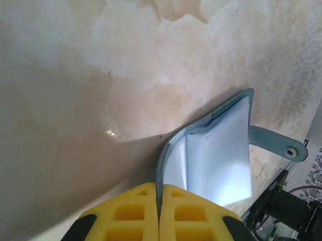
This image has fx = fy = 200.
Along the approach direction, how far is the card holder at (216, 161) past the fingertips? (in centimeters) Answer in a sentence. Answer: The approach depth from the fingertips to the card holder at (216, 161) is about 4.1 centimeters.
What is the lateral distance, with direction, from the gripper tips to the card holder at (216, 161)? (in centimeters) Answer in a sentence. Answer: The lateral shift required before the jaws line up with the card holder at (216, 161) is 3.9 centimeters right.
